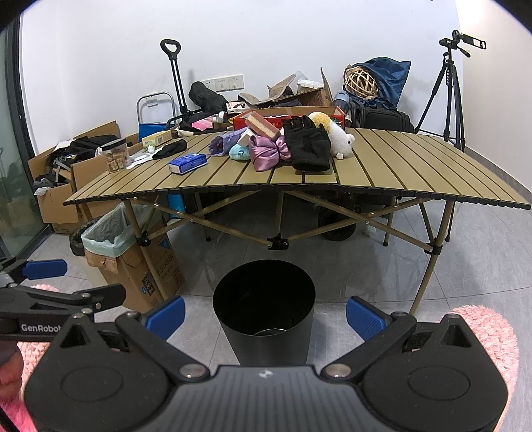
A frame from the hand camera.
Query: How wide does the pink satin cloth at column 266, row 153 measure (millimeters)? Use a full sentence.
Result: The true width of the pink satin cloth at column 266, row 153 is 74 millimeters.
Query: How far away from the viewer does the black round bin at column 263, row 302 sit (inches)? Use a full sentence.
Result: From the viewpoint of this photo, the black round bin at column 263, row 302 is 26.3 inches away.
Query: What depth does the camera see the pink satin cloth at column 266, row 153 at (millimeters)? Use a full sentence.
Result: The pink satin cloth at column 266, row 153 has a depth from the camera of 461 millimeters.
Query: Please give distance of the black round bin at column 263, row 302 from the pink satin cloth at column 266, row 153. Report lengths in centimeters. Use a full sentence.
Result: The direct distance between the black round bin at column 263, row 302 and the pink satin cloth at column 266, row 153 works out to 39.7 centimeters.
